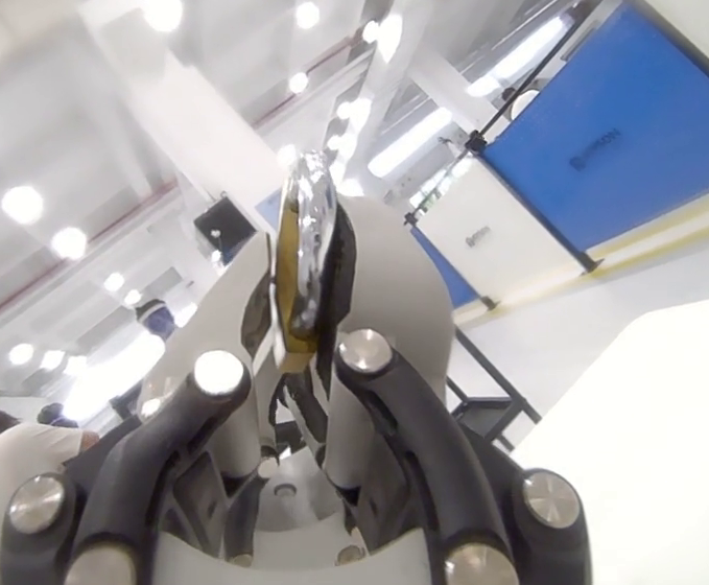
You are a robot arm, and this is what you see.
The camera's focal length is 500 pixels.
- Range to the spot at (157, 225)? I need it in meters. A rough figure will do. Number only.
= 4.8
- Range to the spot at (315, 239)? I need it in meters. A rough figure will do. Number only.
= 0.1
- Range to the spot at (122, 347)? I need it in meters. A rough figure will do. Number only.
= 5.4
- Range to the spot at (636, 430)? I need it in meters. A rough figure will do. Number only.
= 0.5
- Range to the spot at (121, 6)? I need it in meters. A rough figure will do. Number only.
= 2.0
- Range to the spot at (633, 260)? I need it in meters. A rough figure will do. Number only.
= 3.1
